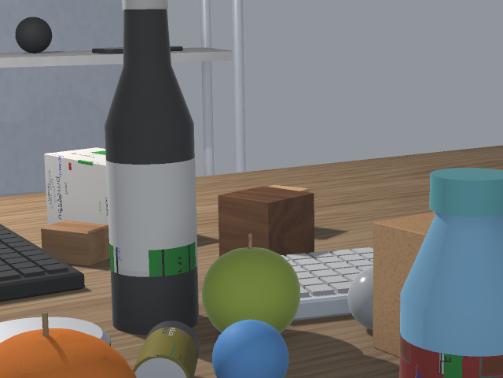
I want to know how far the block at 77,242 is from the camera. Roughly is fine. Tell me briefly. Close to 34 in.
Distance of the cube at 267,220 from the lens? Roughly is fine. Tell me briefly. About 33 in.
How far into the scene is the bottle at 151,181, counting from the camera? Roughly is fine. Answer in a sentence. That's 26 in.
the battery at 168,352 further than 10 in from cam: yep
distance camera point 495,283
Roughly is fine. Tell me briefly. Roughly 14 in from the viewpoint.
